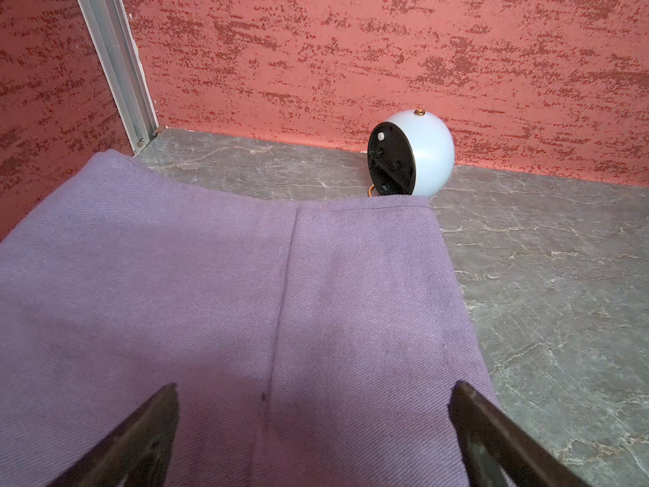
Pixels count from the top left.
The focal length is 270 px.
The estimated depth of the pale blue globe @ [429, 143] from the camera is 25.3 centimetres.
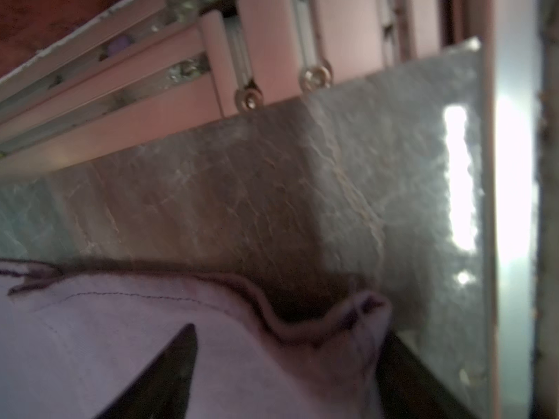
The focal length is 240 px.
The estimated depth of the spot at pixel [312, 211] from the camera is 8.4 centimetres.
